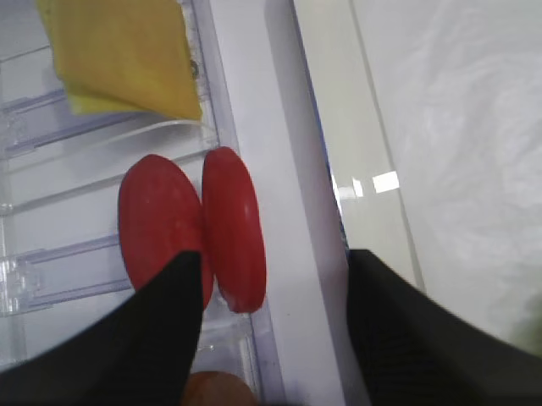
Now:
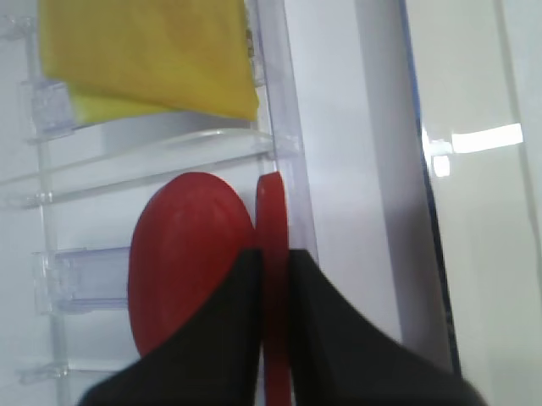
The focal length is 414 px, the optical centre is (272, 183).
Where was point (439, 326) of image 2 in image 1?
[343, 264]
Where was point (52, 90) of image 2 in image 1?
[14, 114]
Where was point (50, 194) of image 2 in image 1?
[10, 205]
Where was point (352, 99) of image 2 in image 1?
[272, 107]
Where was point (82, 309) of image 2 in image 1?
[44, 305]
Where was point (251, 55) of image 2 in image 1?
[196, 78]
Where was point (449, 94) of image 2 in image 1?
[336, 100]
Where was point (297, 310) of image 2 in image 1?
on the gripper
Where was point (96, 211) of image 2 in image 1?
[58, 214]
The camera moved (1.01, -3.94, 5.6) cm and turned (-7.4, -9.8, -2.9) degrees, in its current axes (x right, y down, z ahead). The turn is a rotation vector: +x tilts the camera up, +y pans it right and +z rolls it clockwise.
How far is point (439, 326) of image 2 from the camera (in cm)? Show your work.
Match in image 1: (343, 264)
Lens distortion: small
Corrected for the turn = (343, 264) rotated by (7.4, 9.8, 2.9) degrees = (414, 217)
Shift in y = 217 - 326 = -109 px
Pixels from centre = 217 - 183 = 34 px
Depth = (focal length * move down - pixels from centre * move ahead) / shift = (414 * (-3.94) - 34 * 5.6) / (-109) = (-1631.16 - 190.4) / (-109) = -1821.56 / (-109) = 16.7 cm
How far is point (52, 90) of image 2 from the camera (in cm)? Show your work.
Match in image 1: (14, 114)
Lens distortion: small
Corrected for the turn = (14, 114) rotated by (7.4, 9.8, 2.9) degrees = (102, 55)
Shift in x = 102 - 52 = 50 px
Pixels from centre = 102 - 272 = -170 px
Depth = (focal length * move right - pixels from centre * move ahead) / shift = (414 * 1.01 - (-170) * 5.6) / 50 = (418.14 - (-952)) / 50 = 1370.14 / 50 = 27.4 cm
